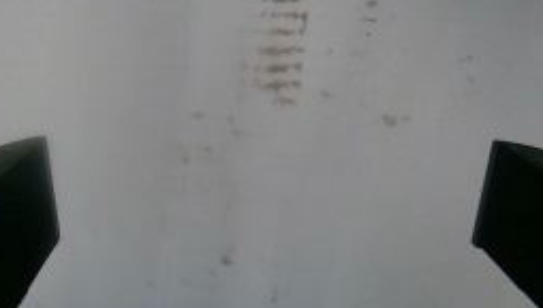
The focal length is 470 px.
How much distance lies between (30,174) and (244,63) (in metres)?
0.23

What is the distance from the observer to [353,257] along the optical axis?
0.32 metres

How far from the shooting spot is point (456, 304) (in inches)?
12.72

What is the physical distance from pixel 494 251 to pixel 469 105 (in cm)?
23.1

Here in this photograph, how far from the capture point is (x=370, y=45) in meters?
0.30

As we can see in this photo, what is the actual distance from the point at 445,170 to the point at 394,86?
63 mm

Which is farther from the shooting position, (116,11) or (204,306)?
(204,306)

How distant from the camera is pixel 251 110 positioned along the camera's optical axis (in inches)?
12.17

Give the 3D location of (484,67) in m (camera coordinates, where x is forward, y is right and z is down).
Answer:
(0.302, 0.130, -0.054)

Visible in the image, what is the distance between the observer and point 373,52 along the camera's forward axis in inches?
11.89

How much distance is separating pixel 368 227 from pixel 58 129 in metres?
0.23

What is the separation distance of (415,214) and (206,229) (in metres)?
0.14

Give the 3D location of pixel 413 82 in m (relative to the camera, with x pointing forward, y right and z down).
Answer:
(0.304, 0.089, -0.046)

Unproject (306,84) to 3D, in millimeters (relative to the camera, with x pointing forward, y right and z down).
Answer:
(306, 22, -45)

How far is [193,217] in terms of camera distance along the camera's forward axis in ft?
1.05

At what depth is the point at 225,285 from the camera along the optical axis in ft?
1.07

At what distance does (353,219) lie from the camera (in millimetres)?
317

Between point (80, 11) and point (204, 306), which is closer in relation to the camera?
point (80, 11)

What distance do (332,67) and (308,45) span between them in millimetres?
20

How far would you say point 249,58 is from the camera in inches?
11.99
